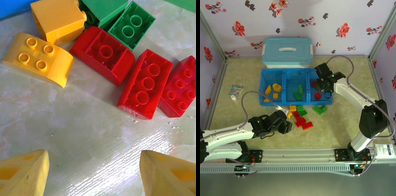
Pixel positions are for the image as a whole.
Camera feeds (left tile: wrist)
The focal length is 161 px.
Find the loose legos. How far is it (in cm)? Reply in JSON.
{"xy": [145, 83], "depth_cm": 15.9}
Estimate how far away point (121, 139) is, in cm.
16.6
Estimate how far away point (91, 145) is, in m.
0.160
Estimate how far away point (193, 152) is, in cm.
17.7
